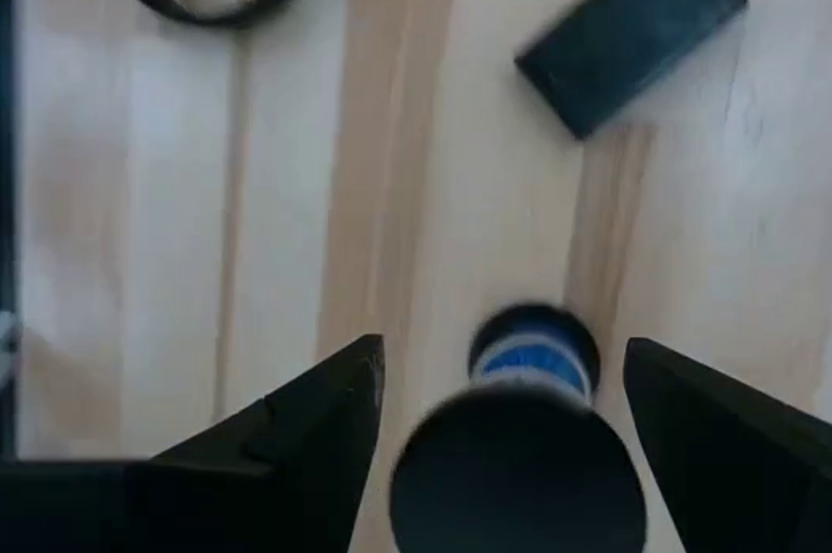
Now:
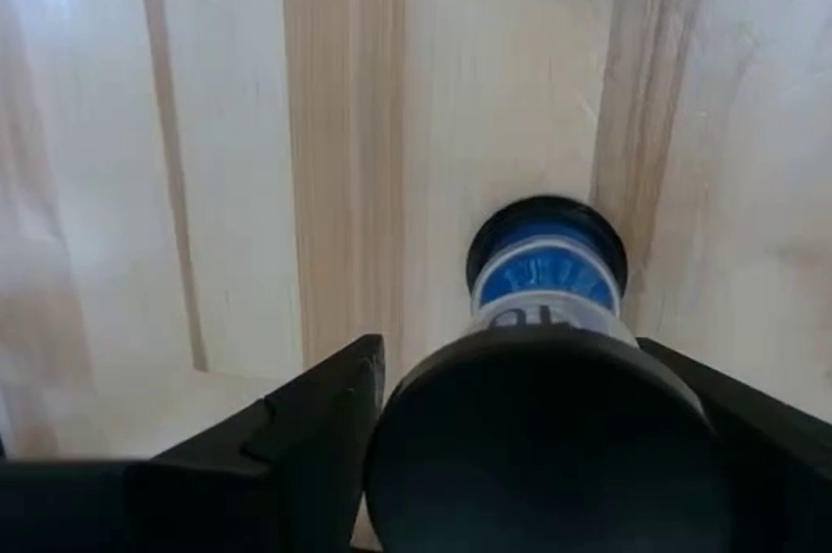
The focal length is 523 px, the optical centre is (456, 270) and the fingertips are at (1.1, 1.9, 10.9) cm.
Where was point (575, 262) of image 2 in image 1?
[556, 356]
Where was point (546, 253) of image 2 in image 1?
[533, 347]
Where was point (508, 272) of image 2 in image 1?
[501, 358]
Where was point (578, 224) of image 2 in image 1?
[560, 328]
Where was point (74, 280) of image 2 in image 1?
[122, 348]
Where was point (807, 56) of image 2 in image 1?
[725, 215]
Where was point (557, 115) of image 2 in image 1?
[536, 244]
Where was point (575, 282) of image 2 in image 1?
[555, 367]
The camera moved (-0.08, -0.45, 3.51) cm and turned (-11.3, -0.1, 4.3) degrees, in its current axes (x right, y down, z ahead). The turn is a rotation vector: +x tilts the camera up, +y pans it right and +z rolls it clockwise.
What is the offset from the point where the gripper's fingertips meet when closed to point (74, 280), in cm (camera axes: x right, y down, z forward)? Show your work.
Same point in image 1: (122, 348)
Lens distortion: small
Without the rotation = (122, 348) rotated by (11.3, 0.1, -4.3) degrees = (131, 269)
Parallax in x = 131 − 74 = 57 px
Pixels from centre = 131 − 456 = -325 px
Depth = (focal length × move right − pixels from centre × move ahead) ÷ parallax = (523 × (-0.08) − (-325) × 3.51) ÷ 57 = (-41.84 − (-1140.75)) ÷ 57 = 1098.91 ÷ 57 = 19.3 cm
Right of the camera ≈ -14.3 cm
Down from the camera ≈ 0.4 cm
Offset = (right, down, depth) − fingertips = (-14.3, 0.4, 19.3) − (1.1, 1.9, 10.9) = (-15.4, -1.5, 8.4) cm
Is that point where the fingertips would close? no
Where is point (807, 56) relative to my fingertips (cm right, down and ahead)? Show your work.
Same point in image 1: (725, 215)
Lens distortion: small
Without the rotation = (725, 215) rotated by (11.3, 0.1, -4.3) degrees = (729, 86)
Parallax in x = 729 − 807 = -78 px
Pixels from centre = 729 − 456 = 273 px
Depth = (focal length × move right − pixels from centre × move ahead) ÷ parallax = (523 × (-0.08) − 273 × 3.51) ÷ (-78) = (-41.84 − 958.23) ÷ (-78) = -1000.07 ÷ (-78) = 12.8 cm
Right of the camera = (x − centre x) × depth ÷ focal length = (807 − 456) × 12.8 ÷ 523 = 8.6 cm
Down from the camera = (y − centre y) × depth ÷ focal length = (56 − 270) × 12.8 ÷ 523 = -5.2 cm
Offset = (right, down, depth) − fingertips = (8.6, -5.2, 12.8) − (1.1, 1.9, 10.9) = (7.5, -7.1, 1.9) cm
Is that point where the fingertips would close? no
